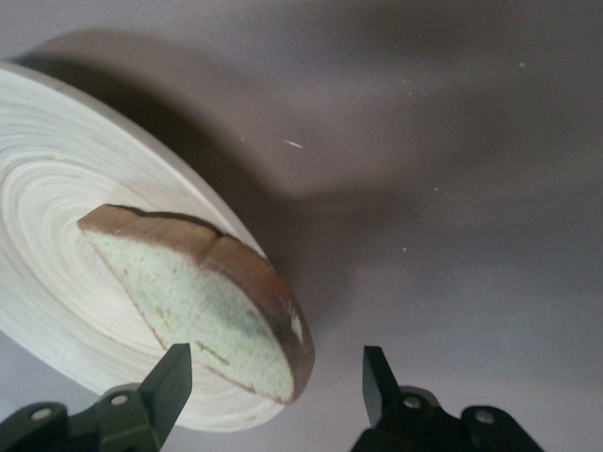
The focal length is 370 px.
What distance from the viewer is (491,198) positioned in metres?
0.163

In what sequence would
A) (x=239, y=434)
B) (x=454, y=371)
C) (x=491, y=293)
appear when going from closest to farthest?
1. (x=491, y=293)
2. (x=454, y=371)
3. (x=239, y=434)

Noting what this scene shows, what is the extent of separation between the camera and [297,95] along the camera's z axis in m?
0.165

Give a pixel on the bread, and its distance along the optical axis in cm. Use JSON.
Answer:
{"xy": [198, 301], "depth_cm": 18.8}

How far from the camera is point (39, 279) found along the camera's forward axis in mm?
301

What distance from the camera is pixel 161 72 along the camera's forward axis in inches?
7.05

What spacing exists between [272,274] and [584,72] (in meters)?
0.140

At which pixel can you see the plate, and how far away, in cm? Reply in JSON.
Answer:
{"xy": [57, 236], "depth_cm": 26.5}

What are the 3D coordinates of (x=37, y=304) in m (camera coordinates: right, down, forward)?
(-0.232, 0.067, 0.314)

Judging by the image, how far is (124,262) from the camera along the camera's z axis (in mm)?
213

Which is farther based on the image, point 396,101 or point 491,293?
point 491,293

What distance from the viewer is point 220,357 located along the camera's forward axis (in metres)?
0.215

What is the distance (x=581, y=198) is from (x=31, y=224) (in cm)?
33.4

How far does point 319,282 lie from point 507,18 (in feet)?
0.517

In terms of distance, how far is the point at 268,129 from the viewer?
7.02 inches

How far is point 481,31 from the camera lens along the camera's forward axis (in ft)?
0.427

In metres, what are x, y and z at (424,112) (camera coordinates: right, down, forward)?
(0.050, -0.048, 0.152)

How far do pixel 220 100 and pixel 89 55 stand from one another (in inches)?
2.95

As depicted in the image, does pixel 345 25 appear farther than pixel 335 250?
No
